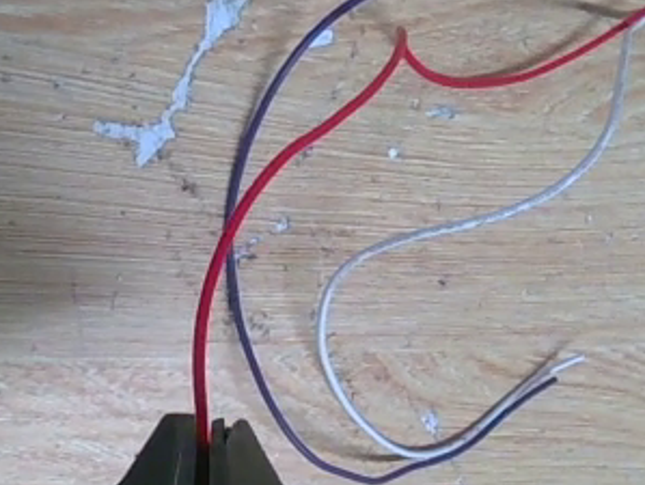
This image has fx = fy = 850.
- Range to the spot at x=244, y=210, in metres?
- About 0.187 metres.
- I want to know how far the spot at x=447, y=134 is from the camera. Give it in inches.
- About 8.5 inches.
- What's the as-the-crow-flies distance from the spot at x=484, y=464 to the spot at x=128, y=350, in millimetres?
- About 122 millimetres.
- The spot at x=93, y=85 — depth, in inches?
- About 6.5 inches.
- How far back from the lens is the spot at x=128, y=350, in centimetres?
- About 18.0 centimetres.
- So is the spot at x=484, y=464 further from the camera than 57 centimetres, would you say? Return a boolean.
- False
